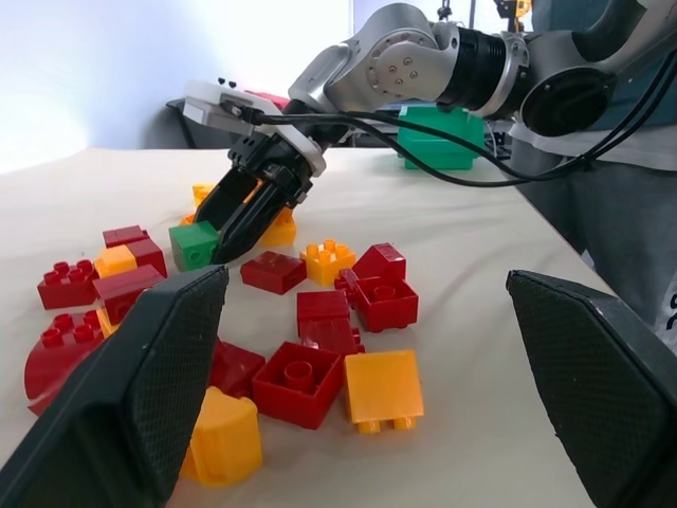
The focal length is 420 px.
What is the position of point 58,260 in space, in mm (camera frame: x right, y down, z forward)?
(-242, 5, 357)

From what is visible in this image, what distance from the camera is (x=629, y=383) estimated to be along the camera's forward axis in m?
0.062

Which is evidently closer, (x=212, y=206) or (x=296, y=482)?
(x=296, y=482)

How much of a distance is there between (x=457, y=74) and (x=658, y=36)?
0.137 m

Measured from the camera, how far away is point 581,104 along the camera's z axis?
1.056 feet

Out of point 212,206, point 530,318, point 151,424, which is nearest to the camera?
point 151,424

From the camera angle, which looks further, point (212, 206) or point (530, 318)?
point (212, 206)

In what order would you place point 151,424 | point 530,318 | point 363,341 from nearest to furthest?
1. point 151,424
2. point 530,318
3. point 363,341

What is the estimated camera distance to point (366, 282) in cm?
28.3

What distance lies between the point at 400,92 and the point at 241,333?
8.58 inches

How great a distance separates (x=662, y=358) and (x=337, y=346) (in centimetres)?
17.5

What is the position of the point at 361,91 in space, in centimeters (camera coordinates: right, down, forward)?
(1.8, -12.8, 32.5)

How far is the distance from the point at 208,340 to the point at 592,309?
75 mm

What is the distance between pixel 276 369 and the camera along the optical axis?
20.8 centimetres

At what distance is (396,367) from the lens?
0.199 metres

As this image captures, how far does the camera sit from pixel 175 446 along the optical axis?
7.2 cm

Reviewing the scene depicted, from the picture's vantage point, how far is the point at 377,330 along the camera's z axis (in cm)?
26.6

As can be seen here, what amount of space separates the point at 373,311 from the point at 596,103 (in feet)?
0.799

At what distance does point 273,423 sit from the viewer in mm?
199

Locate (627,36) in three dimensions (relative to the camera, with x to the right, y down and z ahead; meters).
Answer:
(0.209, -0.159, 0.297)

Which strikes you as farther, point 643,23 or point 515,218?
point 515,218

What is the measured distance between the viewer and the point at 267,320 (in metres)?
0.280

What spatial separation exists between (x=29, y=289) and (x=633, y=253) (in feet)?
2.562
